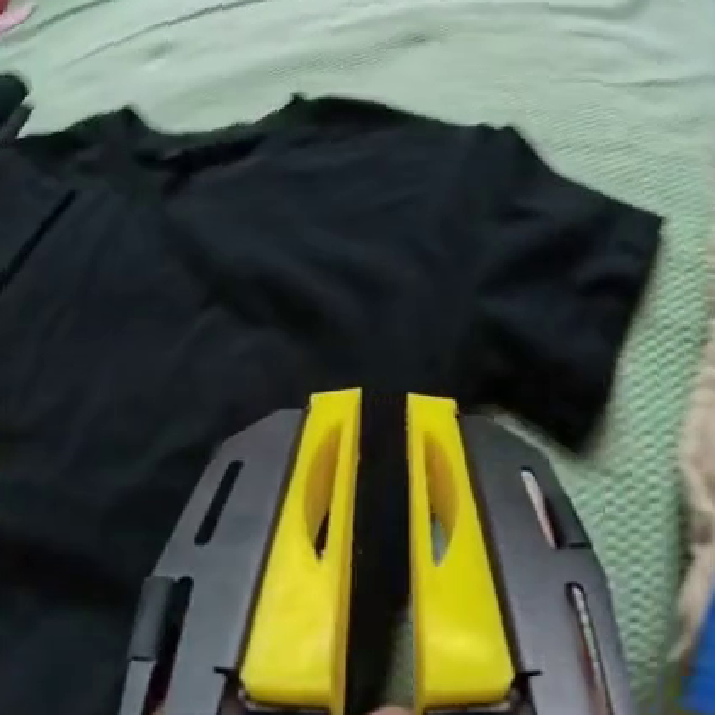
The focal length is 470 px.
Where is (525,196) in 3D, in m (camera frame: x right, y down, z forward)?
(0.097, -0.097, 0.261)

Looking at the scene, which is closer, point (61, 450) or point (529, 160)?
point (61, 450)

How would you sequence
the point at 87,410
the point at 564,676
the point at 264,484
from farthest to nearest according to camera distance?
the point at 87,410 > the point at 264,484 > the point at 564,676

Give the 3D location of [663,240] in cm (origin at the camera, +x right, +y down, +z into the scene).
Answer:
(18.6, -7.7, 25.2)

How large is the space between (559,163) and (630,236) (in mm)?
78

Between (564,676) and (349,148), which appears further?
(349,148)

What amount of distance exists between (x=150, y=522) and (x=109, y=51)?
568 millimetres

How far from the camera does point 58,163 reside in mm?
360

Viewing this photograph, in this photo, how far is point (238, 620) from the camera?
6.3 cm

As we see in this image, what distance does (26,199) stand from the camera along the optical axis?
343mm

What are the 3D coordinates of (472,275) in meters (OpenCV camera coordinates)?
(0.059, -0.043, 0.241)

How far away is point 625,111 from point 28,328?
1.543 ft

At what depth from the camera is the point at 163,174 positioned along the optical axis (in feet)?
1.093

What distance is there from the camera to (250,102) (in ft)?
1.206

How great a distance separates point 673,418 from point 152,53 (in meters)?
0.592

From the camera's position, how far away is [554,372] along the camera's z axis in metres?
0.209

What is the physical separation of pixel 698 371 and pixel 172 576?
0.262m

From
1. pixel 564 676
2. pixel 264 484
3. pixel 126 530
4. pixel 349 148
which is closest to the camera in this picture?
pixel 564 676

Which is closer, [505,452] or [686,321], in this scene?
[505,452]

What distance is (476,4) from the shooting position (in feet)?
1.444

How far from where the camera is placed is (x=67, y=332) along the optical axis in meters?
0.272

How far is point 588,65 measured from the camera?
36.4 cm

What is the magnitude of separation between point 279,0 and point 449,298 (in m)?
0.509
